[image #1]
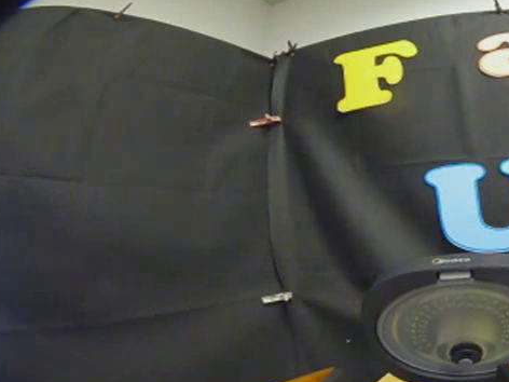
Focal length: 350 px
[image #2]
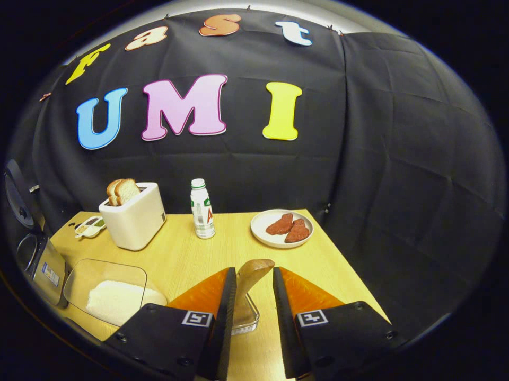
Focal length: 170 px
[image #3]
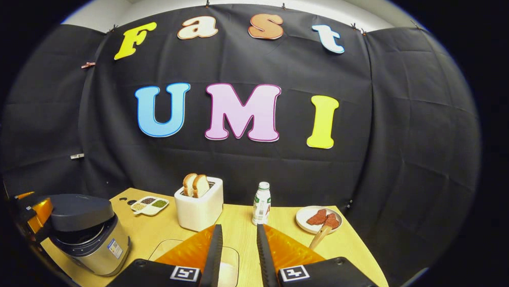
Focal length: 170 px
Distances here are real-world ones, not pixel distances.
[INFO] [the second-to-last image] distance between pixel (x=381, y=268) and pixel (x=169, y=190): 104.8cm
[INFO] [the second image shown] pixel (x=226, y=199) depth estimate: 73.8cm
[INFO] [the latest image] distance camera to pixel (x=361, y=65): 77.2cm
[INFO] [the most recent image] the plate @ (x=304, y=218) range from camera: 60.3cm
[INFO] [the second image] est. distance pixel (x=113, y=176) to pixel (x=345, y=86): 125.6cm
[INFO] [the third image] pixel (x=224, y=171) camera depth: 78.9cm
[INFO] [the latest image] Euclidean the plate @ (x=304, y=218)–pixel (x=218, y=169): 48.6cm
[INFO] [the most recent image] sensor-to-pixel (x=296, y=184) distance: 82.5cm
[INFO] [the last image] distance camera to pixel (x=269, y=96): 76.0cm
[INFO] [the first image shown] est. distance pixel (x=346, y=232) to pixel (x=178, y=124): 64.6cm
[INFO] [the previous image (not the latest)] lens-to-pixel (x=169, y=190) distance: 66.4cm
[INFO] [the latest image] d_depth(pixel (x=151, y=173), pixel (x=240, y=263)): 40.3cm
